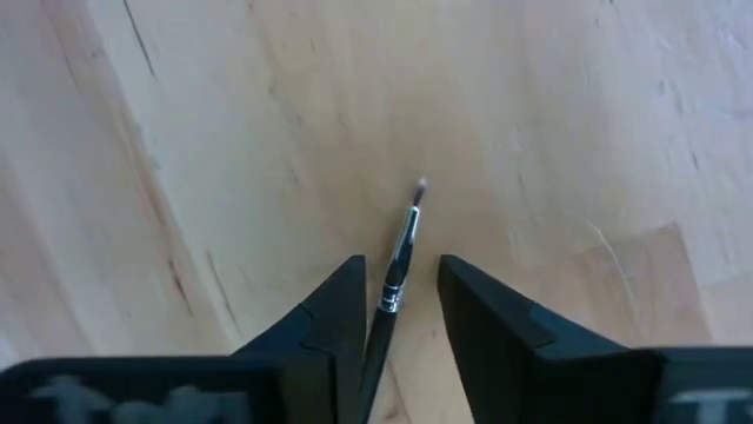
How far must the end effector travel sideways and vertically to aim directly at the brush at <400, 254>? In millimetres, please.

Left by 3 millimeters, then up by 7 millimeters.

